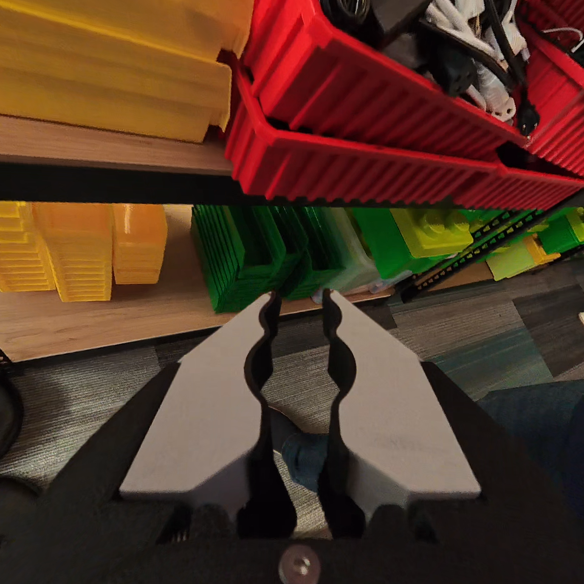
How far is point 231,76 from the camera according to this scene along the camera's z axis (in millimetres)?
378

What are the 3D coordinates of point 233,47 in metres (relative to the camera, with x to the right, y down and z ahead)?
(-0.052, -0.221, 0.348)

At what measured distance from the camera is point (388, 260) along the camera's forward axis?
818 mm

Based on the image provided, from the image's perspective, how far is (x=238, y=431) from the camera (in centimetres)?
7.2

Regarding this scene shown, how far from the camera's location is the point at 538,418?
0.885 ft

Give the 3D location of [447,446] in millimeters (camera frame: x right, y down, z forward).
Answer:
(33, 32, 67)

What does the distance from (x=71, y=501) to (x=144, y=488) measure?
0.012m

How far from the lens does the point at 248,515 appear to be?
358 mm

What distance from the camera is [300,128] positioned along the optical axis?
381 millimetres

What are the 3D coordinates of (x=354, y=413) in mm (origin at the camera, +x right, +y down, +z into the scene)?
(15, 28, 76)

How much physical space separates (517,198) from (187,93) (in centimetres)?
65.4

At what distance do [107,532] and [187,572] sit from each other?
0.72 inches

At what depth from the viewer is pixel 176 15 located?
31.0 cm

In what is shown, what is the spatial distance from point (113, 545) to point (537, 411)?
33.8 cm

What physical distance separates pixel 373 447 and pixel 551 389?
334 mm

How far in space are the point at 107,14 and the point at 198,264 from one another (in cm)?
75.6

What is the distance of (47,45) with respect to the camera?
305 millimetres

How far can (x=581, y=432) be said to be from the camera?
0.749 feet
